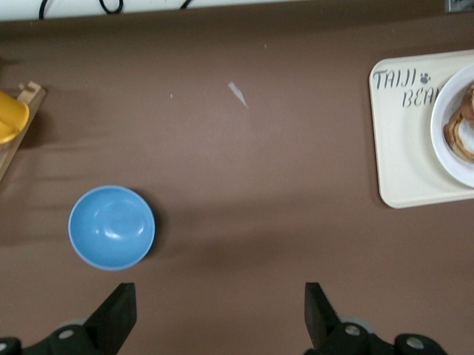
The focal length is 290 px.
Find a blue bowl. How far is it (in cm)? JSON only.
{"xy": [111, 220], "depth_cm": 48.5}
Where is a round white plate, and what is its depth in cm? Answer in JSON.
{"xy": [460, 169], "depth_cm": 51.6}
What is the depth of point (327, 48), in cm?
50.2
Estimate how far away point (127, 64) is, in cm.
48.7
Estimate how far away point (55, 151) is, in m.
0.489
